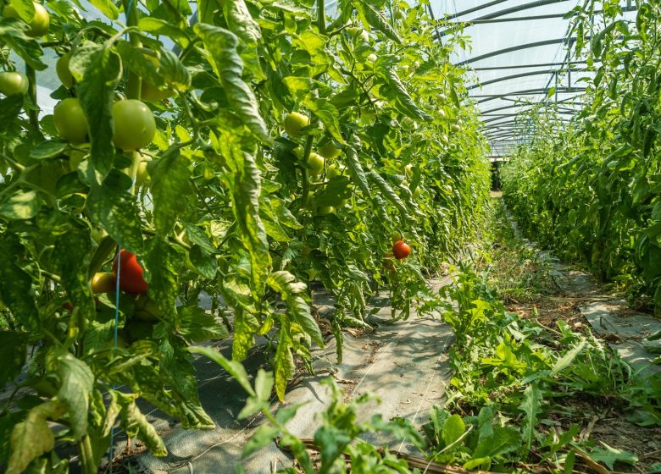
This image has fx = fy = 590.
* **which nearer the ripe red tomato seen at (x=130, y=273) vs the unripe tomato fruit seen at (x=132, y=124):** unripe tomato fruit
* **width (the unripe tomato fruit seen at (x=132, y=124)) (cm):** 6
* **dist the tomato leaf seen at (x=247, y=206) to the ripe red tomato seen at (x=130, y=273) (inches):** 15
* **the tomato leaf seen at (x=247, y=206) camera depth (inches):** 26
